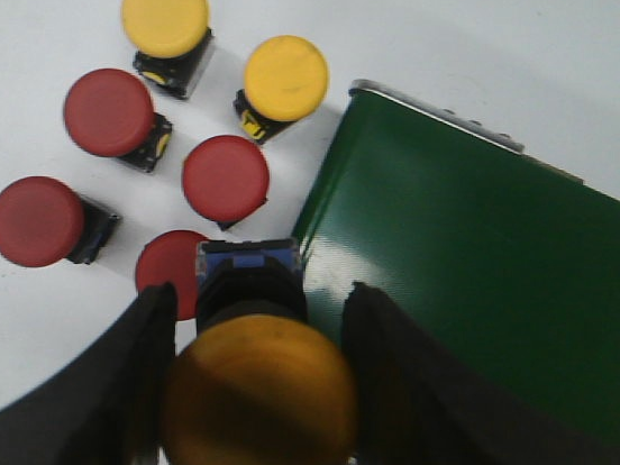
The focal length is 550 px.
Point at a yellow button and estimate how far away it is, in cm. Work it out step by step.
Pixel: (164, 10)
Endpoints: (121, 14), (208, 14)
Size in the image = 208 − 121 = 87 px
Physical size ≈ 3.7 cm
Distance from the camera = focal length × physical size ÷ size in the image = 550 × 3.7 ÷ 87 = 23.4 cm
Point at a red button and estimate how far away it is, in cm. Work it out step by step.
Pixel: (37, 215)
Endpoints: (36, 176), (36, 266)
Size in the image = 266 − 176 = 90 px
Physical size ≈ 3.8 cm
Distance from the camera = focal length × physical size ÷ size in the image = 550 × 3.8 ÷ 90 = 23.2 cm
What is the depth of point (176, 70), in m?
0.277
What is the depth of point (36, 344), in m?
0.302
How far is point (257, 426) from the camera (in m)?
0.098
